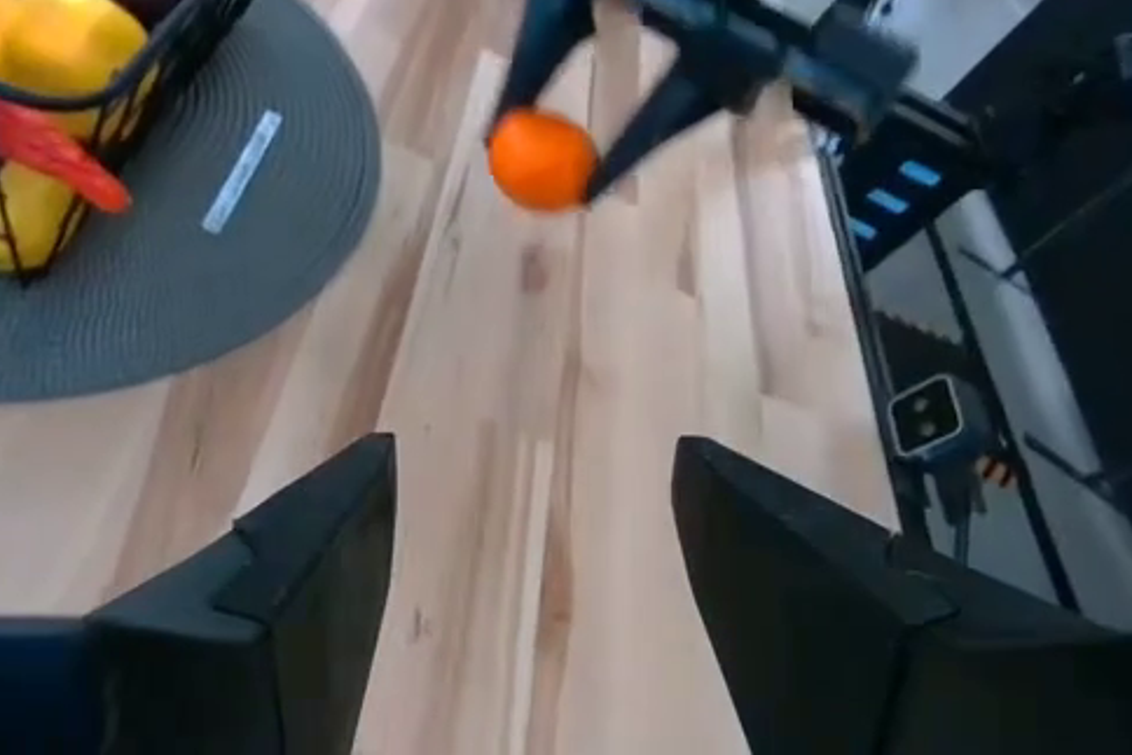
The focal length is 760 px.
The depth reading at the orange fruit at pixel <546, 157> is 0.296 m.
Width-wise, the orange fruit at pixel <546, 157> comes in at 0.042 m.
